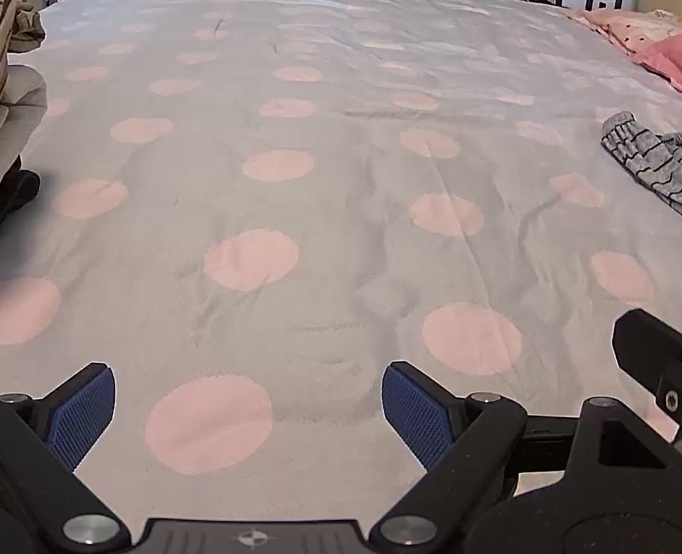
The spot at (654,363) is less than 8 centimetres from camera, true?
no
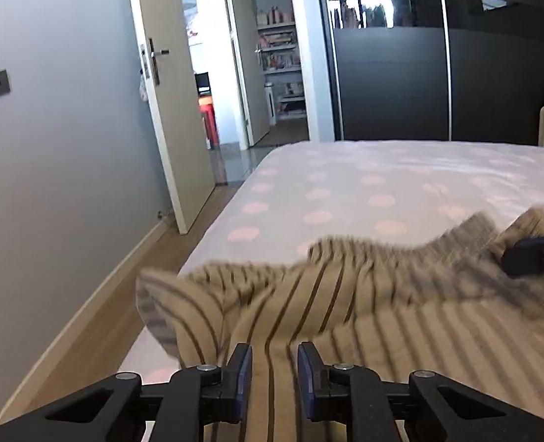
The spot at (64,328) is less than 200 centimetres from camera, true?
yes
